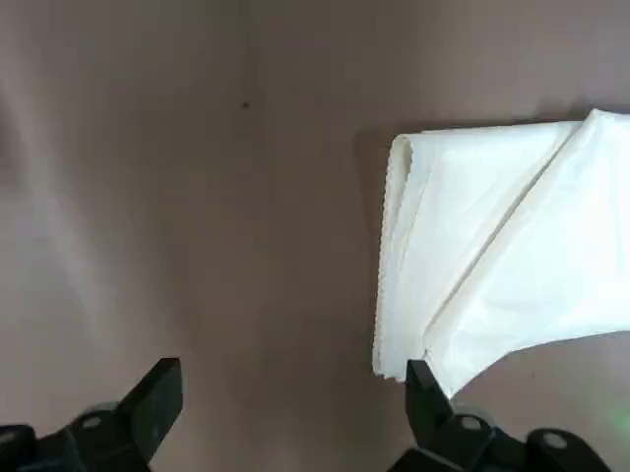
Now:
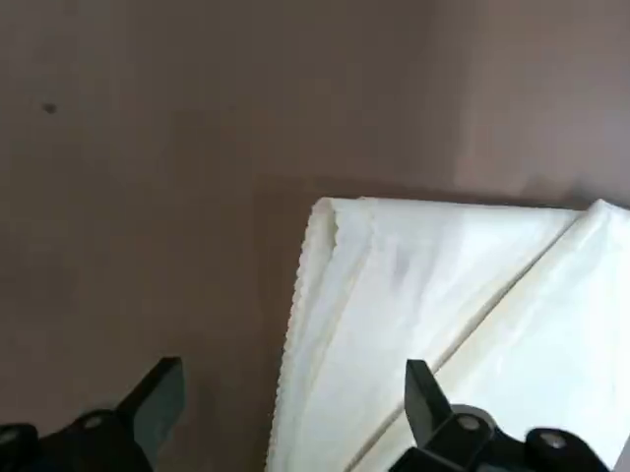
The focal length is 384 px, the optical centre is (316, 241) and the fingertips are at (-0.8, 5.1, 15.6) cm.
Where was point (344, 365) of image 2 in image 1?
[421, 250]
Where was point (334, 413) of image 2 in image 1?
[417, 285]
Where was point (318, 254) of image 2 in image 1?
[398, 174]
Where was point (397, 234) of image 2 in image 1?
[450, 154]
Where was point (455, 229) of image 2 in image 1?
[490, 146]
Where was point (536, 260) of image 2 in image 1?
[549, 162]
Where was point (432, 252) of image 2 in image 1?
[475, 164]
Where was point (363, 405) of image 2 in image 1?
[436, 278]
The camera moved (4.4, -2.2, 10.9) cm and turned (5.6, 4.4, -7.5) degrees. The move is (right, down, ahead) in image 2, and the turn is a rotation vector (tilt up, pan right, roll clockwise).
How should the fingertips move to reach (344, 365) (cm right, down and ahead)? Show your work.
In image 1: (421, 250)
Lens distortion: small
Corrected for the turn = (421, 250) rotated by (-5.6, -4.4, 7.5) degrees = (386, 299)
Shift in y = 299 - 365 = -66 px
Pixels from centre = 299 - 241 = 58 px
Depth = (focal length · move down - pixels from centre · move ahead) / shift = (384 · (-2.2) - 58 · 10.9) / (-66) = (-844.8 - 632.2) / (-66) = -1477 / (-66) = 22.4 cm
Right of the camera = (x - centre x) · depth / focal length = (344 - 316) · 22.4 / 384 = 1.6 cm
Down from the camera = (y - centre y) · depth / focal length = (365 - 241) · 22.4 / 384 = 7.2 cm
From the fingertips = (right, down, depth) - fingertips = (1.6, 7.2, 22.4) - (-0.8, 5.1, 15.6) = (2.4, 2.1, 6.8) cm
Would the fingertips close on that exact spot? no
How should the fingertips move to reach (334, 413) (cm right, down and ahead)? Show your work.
In image 1: (417, 285)
Lens distortion: small
Corrected for the turn = (417, 285) rotated by (-5.6, -4.4, 7.5) degrees = (379, 333)
Shift in y = 333 - 413 = -80 px
Pixels from centre = 333 - 241 = 92 px
Depth = (focal length · move down - pixels from centre · move ahead) / shift = (384 · (-2.2) - 92 · 10.9) / (-80) = (-844.8 - 1002.8) / (-80) = -1847.6 / (-80) = 23.1 cm
Right of the camera = (x - centre x) · depth / focal length = (334 - 316) · 23.1 / 384 = 1.1 cm
Down from the camera = (y - centre y) · depth / focal length = (413 - 241) · 23.1 / 384 = 10.3 cm
From the fingertips = (right, down, depth) - fingertips = (1.1, 10.3, 23.1) - (-0.8, 5.1, 15.6) = (1.9, 5.2, 7.5) cm
Would the fingertips close on that exact spot? no
